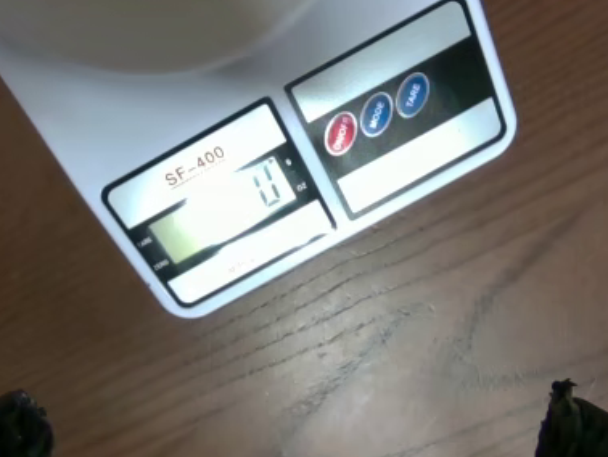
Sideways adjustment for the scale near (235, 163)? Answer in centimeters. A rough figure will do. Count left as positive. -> 2
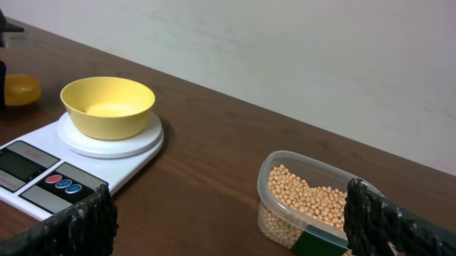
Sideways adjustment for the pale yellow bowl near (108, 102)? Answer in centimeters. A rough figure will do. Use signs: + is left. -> 18
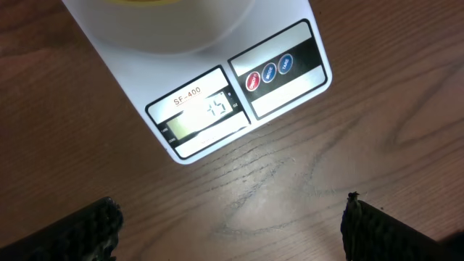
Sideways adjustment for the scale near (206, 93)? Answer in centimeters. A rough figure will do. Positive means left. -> 2
